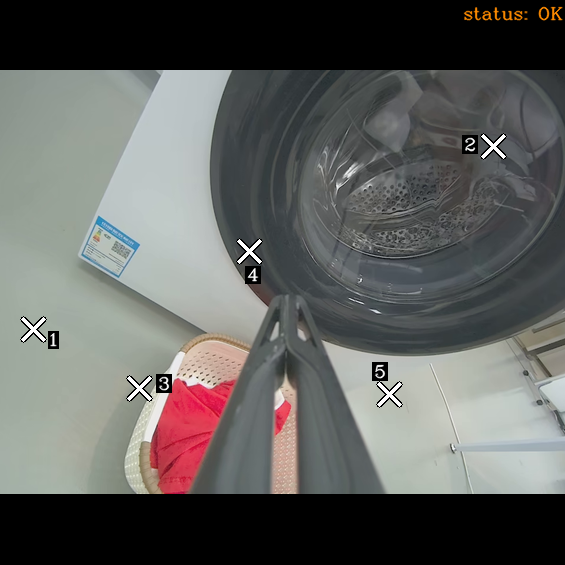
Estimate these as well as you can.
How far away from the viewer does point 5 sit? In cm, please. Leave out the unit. 105.9
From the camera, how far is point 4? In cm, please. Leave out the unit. 41.0
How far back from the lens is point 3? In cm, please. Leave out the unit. 46.3
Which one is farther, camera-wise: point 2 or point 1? point 1
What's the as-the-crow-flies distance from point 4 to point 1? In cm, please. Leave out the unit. 33.4
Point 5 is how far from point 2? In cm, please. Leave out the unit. 95.6
